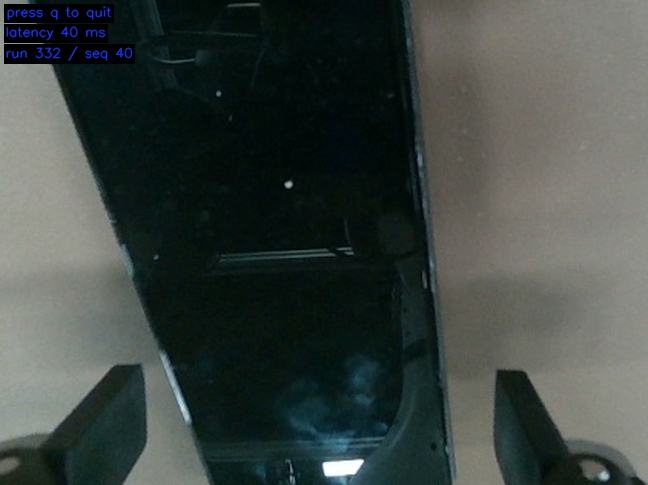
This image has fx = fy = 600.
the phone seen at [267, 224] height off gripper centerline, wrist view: 5.1 centimeters up
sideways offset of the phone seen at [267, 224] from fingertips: 1.0 centimeters left
